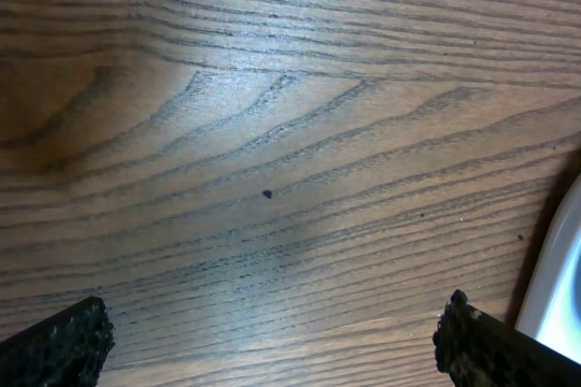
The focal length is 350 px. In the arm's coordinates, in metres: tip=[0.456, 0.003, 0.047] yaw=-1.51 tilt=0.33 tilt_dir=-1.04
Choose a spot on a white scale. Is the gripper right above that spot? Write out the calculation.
White scale: pixel (572, 310)
Spot straight below the gripper: (240, 237)
Error right in the image ~ 0.189 m
Error up in the image ~ -0.062 m
Image right, in the arm's axes = (cos(yaw), sin(yaw)) = (cos(-1.51), sin(-1.51)) = (0.061, -0.998)
Image up, in the arm's axes = (-sin(yaw), cos(yaw)) = (0.998, 0.061)
Move = error right * image right + error up * image up = 0.189 * (0.061, -0.998) + (-0.062) * (0.998, 0.061) = (-0.050, -0.192) m
Target = tip + move = (0.456, 0.003) + (-0.050, -0.192) = (0.406, -0.189) m
Length of the move = sqrt((-0.050)**2 + (-0.192)**2) = 0.198 m
Lined up (within 0.02 m)? 0.198 >= 0.02, so no
